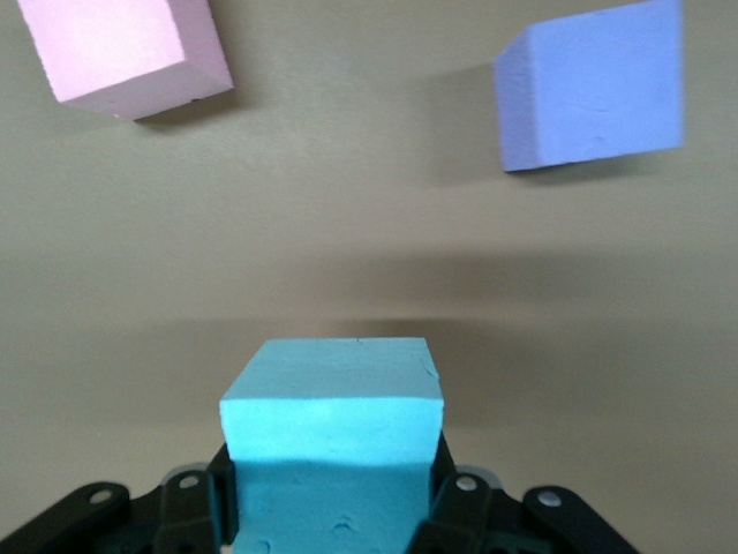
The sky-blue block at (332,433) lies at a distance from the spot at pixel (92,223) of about 235 millimeters.
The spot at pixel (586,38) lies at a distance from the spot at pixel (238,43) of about 181 millimeters.
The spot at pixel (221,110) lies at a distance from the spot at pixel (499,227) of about 177 millimeters.
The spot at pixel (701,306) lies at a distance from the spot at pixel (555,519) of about 236 millimeters.
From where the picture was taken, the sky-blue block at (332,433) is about 126 millimeters away.
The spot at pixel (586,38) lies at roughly 185 millimeters from the camera.
